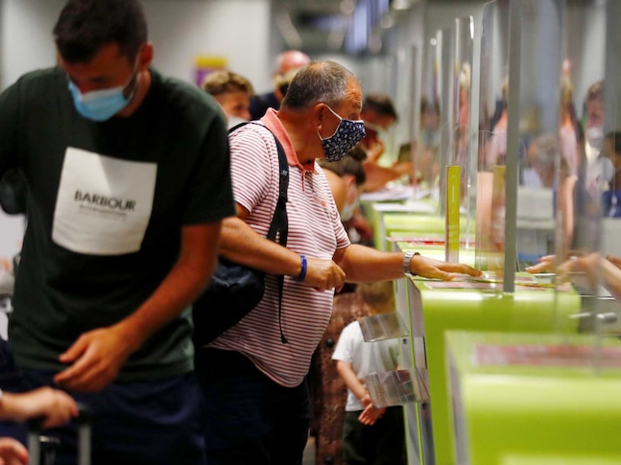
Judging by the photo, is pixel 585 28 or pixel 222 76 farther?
pixel 222 76

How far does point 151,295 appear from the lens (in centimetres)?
393

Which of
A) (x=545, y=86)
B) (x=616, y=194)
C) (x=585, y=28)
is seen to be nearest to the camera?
(x=585, y=28)

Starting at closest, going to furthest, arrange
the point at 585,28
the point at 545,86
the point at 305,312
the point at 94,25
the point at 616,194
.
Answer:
the point at 94,25 → the point at 585,28 → the point at 305,312 → the point at 616,194 → the point at 545,86

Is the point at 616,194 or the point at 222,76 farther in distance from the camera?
the point at 222,76

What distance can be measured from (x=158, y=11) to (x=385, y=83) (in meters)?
2.83

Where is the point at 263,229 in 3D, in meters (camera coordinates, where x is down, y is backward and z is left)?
(-0.01, -5.50, 0.12)

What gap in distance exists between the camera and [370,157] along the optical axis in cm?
1465

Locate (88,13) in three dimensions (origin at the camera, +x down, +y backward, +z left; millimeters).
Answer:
(-365, -3543, 370)

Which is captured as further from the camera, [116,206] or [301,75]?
[301,75]

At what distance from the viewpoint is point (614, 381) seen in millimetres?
3768

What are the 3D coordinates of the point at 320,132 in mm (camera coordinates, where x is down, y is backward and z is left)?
(-274, -5824, -26)

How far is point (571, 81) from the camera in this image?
4286 millimetres

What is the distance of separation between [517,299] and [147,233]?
1.40 meters

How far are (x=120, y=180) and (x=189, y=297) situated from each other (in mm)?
262

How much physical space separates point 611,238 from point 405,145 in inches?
308

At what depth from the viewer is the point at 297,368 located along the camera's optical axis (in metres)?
5.63

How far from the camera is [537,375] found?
378 centimetres

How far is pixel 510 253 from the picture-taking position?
16.9 ft

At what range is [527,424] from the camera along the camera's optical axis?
3617mm

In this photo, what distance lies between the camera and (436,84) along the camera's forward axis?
1088cm

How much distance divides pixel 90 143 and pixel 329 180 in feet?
12.0

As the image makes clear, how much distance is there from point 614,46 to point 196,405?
1.42 m
